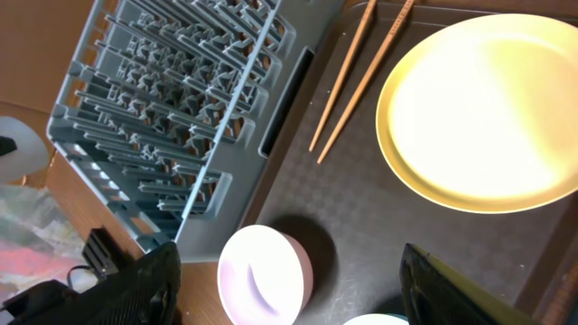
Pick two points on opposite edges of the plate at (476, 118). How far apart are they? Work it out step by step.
True size ~ 18.3 cm
Opposite edges: (476, 18), (476, 211)
Size in pixels = 211 - 18 = 193 px
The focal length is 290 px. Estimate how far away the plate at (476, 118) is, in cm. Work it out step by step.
Distance = focal length * true size / size in pixels = 290 * 18.3 / 193 = 27.5 cm
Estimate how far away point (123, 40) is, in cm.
63.3
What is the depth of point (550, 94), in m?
0.25
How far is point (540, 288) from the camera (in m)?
0.23
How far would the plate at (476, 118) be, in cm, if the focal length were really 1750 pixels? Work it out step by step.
Distance = focal length * true size / size in pixels = 1750 * 18.3 / 193 = 165.9 cm
